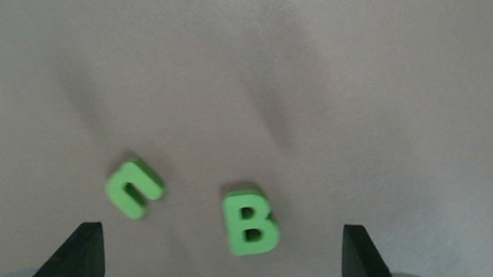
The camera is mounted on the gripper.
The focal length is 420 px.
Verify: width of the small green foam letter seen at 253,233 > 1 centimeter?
Yes.
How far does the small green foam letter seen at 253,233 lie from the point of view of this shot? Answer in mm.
211 millimeters.
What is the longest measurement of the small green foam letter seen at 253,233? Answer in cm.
3.3 centimeters.
